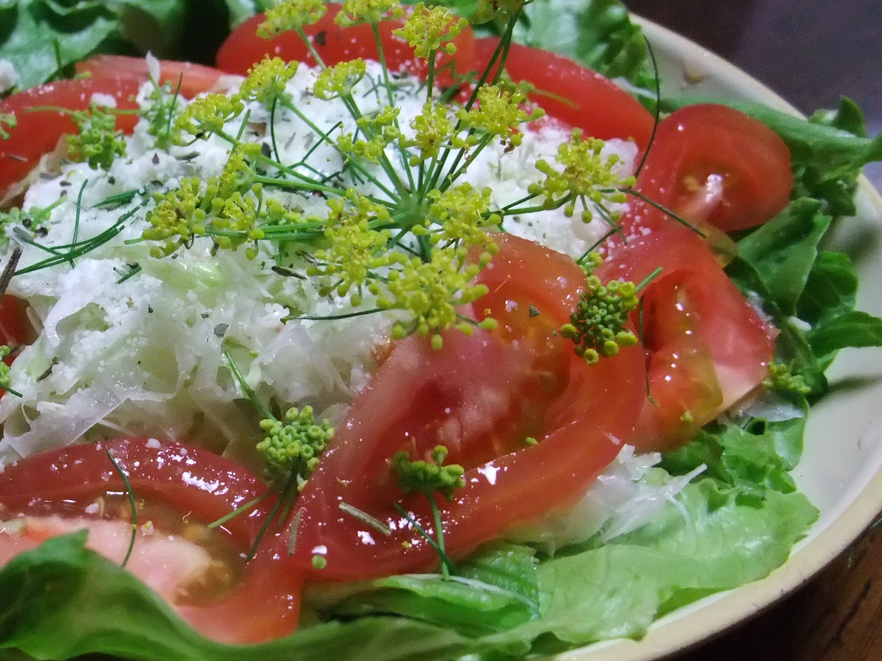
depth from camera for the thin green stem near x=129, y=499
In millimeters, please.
211 mm.
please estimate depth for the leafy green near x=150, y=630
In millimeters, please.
182 mm.
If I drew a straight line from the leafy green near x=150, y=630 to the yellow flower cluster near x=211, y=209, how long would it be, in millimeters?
74 mm.
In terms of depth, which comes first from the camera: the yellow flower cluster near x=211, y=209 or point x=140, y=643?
Point x=140, y=643.
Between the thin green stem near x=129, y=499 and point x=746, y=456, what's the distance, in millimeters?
120 mm.
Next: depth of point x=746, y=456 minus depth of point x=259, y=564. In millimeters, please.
31 mm.
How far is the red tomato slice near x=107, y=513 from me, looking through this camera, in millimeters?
210 mm.
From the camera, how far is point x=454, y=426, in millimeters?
216 mm.
